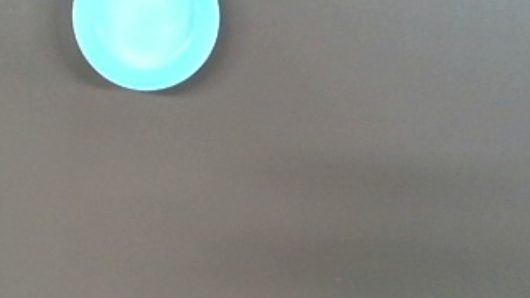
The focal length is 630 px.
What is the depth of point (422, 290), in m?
0.627
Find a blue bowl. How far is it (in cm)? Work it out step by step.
Position in the image: (144, 8)
Edge pixels: (73, 16), (218, 16)
Size in the image = 218 - 73 = 145 px
Actual size ~ 12.0 cm
Depth = focal length * actual size / size in the image = 630 * 12.0 / 145 = 52.1 cm
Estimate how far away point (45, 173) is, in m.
0.579
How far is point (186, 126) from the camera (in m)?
0.575
